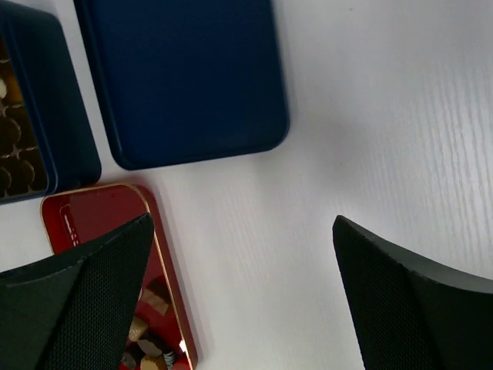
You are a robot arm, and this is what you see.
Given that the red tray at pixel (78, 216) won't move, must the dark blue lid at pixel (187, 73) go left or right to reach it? left
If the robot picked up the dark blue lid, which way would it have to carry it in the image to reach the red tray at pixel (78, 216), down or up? down
